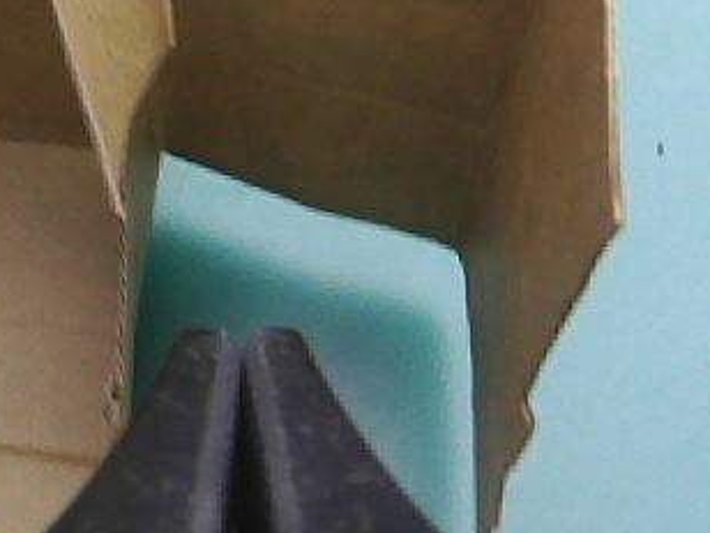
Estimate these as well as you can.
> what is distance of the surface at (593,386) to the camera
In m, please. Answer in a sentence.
It's about 0.385 m away.
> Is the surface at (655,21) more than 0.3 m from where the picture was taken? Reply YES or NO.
YES
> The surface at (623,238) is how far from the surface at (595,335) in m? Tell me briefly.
Best guess: 0.038 m.
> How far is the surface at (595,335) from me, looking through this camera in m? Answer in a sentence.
I'd estimate 0.392 m.
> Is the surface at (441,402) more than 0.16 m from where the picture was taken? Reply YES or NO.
YES
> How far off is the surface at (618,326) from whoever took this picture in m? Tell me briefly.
0.394 m from the camera.
